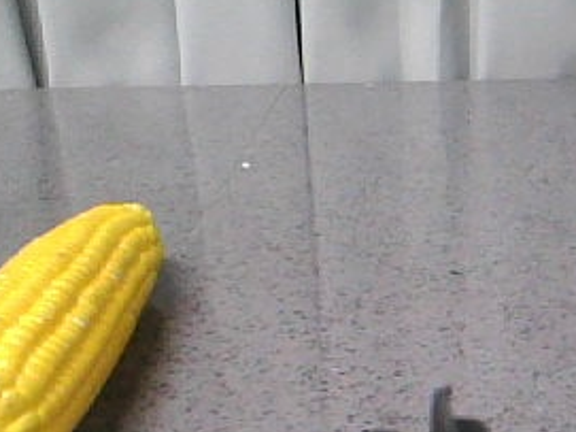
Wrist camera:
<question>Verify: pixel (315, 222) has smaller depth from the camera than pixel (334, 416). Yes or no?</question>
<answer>no</answer>
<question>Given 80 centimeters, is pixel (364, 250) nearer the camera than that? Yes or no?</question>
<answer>yes</answer>
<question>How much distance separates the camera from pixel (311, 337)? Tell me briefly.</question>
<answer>Maybe 38.9 centimeters.</answer>
